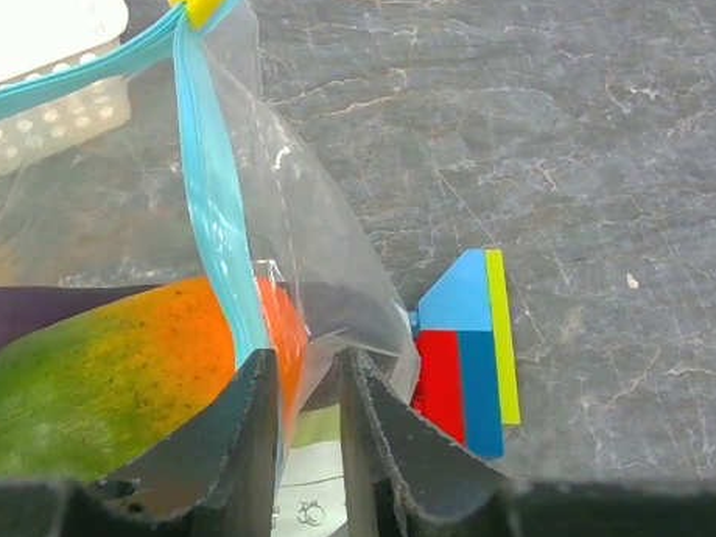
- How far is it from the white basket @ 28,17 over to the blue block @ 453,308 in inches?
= 13.3
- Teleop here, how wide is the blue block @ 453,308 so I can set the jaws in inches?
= 1.2
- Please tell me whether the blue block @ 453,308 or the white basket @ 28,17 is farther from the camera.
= white basket
